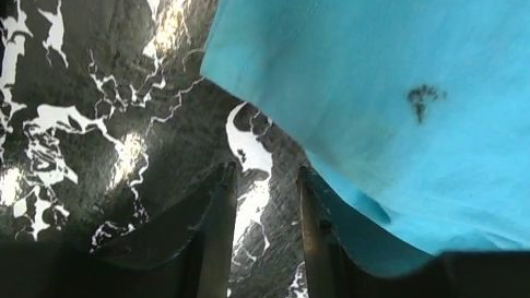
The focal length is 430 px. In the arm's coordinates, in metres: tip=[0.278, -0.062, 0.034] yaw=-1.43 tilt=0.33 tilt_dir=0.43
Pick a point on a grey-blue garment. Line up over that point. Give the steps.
Grey-blue garment: pixel (417, 18)
Where the gripper would land: (274, 138)
Offset right in the picture ≈ 0.045 m
Offset up in the picture ≈ 0.054 m
Picture right, in the arm's axes = (cos(yaw), sin(yaw)) = (cos(-1.43), sin(-1.43)) = (0.140, -0.990)
Picture up, in the arm's axes = (-sin(yaw), cos(yaw)) = (0.990, 0.140)
Move = offset right * picture right + offset up * picture up = 0.045 * (0.140, -0.990) + 0.054 * (0.990, 0.140) = (0.060, -0.037) m
New position = tip + move = (0.278, -0.062) + (0.060, -0.037) = (0.338, -0.099) m
Distance to move = sqrt(0.060^2 + (-0.037)^2) = 0.070 m
Lined up before moving (within 0.02 m)? 0.070 >= 0.02, so no
